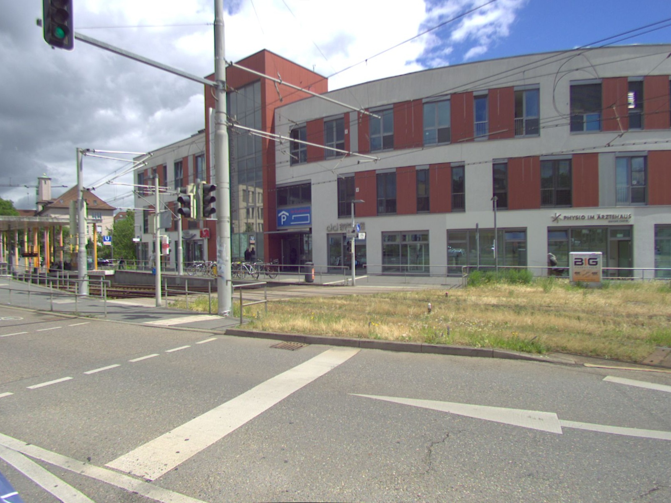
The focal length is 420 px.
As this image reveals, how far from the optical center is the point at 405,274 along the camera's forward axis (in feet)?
71.3

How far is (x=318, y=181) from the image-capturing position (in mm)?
29283

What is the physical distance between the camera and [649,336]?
7.52 meters

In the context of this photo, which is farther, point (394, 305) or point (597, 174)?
point (597, 174)

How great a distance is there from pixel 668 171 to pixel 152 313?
26.8m

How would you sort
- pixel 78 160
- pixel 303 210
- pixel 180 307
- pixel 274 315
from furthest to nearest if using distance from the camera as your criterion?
pixel 303 210
pixel 78 160
pixel 180 307
pixel 274 315

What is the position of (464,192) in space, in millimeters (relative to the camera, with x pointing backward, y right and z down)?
(-25422, 7582, -3411)

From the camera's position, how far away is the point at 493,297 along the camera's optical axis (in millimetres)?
14123

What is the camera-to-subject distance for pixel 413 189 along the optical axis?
26230mm

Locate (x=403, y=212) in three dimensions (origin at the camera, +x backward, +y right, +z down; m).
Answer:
(-26.44, 4.17, -2.36)

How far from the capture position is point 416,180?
2623cm

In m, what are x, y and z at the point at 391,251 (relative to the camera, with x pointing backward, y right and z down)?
(-58.32, 7.54, -0.03)

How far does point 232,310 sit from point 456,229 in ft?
58.8

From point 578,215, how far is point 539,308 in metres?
15.5

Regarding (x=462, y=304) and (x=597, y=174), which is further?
(x=597, y=174)

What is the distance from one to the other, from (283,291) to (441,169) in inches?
504

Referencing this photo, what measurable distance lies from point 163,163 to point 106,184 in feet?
86.4

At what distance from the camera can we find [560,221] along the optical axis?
24.2m

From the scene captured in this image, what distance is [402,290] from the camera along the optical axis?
17.9 meters

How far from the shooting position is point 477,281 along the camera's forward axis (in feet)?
60.3

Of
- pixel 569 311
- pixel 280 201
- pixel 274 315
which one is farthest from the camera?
pixel 280 201

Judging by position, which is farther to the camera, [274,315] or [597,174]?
[597,174]

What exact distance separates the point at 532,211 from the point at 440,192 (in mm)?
5067
